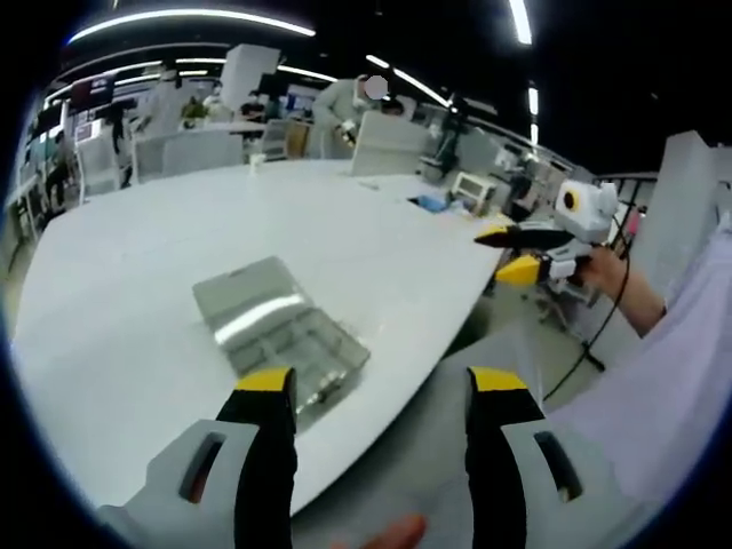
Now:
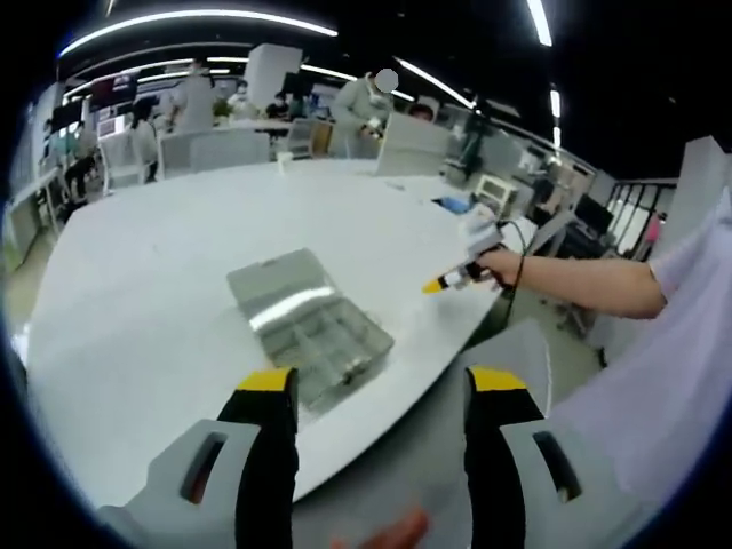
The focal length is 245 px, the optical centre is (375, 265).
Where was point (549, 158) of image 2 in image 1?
[526, 155]
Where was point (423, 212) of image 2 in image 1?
[398, 212]
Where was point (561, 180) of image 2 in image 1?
[538, 176]
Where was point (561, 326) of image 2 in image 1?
[542, 320]
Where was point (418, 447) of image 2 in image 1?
[402, 463]
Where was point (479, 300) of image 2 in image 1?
[460, 303]
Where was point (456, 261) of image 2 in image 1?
[434, 262]
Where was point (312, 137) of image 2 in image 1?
[287, 138]
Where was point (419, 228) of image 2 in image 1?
[394, 229]
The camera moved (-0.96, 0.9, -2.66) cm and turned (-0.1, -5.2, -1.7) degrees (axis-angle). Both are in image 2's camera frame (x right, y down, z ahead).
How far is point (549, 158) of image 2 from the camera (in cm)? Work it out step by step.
Match in image 1: (526, 155)
Lens distortion: too large to triangulate
Estimated depth: about 412.4 cm
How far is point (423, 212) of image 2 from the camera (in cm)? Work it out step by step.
Match in image 1: (398, 212)
Lens distortion: small
Without the rotation = (398, 212) rotated by (0.1, 5.2, 1.7) degrees = (422, 212)
Parallax in x = 422 - 423 = -1 px, too small to triangulate
Estimated depth: about 97.9 cm
